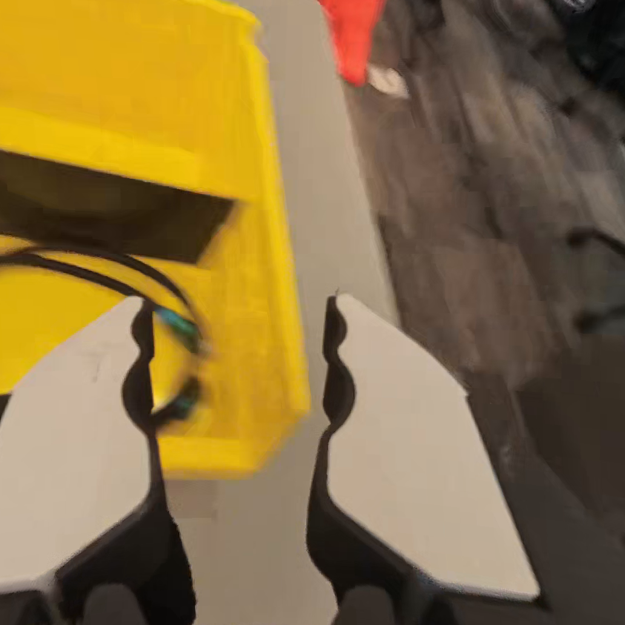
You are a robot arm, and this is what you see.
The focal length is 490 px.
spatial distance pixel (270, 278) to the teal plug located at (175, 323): 0.083 m
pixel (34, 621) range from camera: 0.054 m
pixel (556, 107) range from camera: 2.523 m
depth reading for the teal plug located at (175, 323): 0.296 m
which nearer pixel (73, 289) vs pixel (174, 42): Pixel (73, 289)
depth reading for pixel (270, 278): 0.249 m
